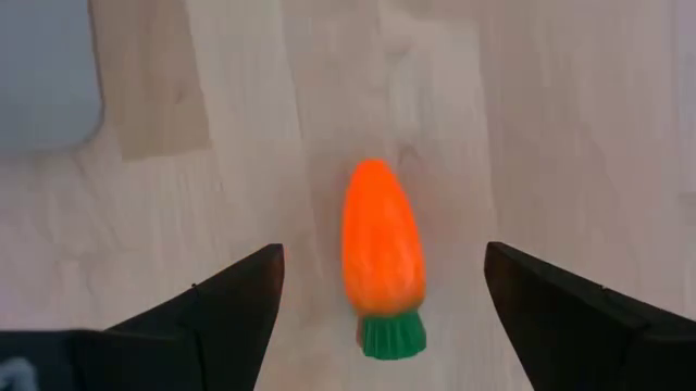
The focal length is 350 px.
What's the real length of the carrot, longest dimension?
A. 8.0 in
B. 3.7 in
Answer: B. 3.7 in
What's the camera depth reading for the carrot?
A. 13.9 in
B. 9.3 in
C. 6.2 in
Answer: C. 6.2 in
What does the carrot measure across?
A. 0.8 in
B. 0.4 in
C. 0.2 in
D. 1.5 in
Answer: D. 1.5 in
